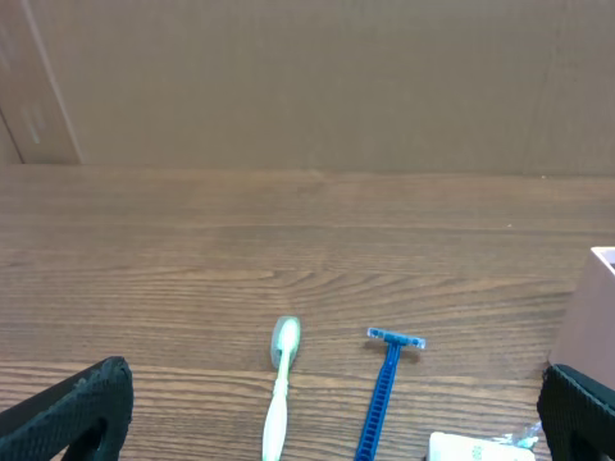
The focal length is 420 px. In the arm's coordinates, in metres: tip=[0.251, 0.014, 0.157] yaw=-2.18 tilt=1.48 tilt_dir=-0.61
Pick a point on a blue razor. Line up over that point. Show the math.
Blue razor: pixel (385, 383)
Spot straight below the gripper: below the image
Offset right in the image ≈ 0.033 m
Offset up in the image ≈ 0.127 m
Image right, in the arm's axes = (cos(yaw), sin(yaw)) = (cos(-2.18), sin(-2.18)) = (-0.572, -0.820)
Image up, in the arm's axes = (-sin(yaw), cos(yaw)) = (0.820, -0.572)
Move = offset right × image right + offset up × image up = 0.033 × (-0.572, -0.820) + 0.127 × (0.820, -0.572) = (0.085, -0.100) m
Goal = tip + move = (0.251, 0.014) + (0.085, -0.100) = (0.336, -0.086) m
Length of the move = √(0.085² + (-0.100)²) = 0.131 m
Lined up before the move (within 0.02 m)? 0.131 ≥ 0.02, so no
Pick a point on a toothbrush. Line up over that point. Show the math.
Toothbrush: pixel (279, 383)
Spot straight below the gripper: below the image
Offset right in the image ≈ -0.037 m
Offset up in the image ≈ 0.118 m
Image right, in the arm's axes = (cos(yaw), sin(yaw)) = (cos(-2.18), sin(-2.18)) = (-0.572, -0.820)
Image up, in the arm's axes = (-sin(yaw), cos(yaw)) = (0.820, -0.572)
Move = offset right × image right + offset up × image up = -0.037 × (-0.572, -0.820) + 0.118 × (0.820, -0.572) = (0.118, -0.037) m
Goal = tip + move = (0.251, 0.014) + (0.118, -0.037) = (0.369, -0.023) m
Length of the move = √(0.118² + (-0.037)²) = 0.124 m
Lined up before the move (within 0.02 m)? 0.124 ≥ 0.02, so no
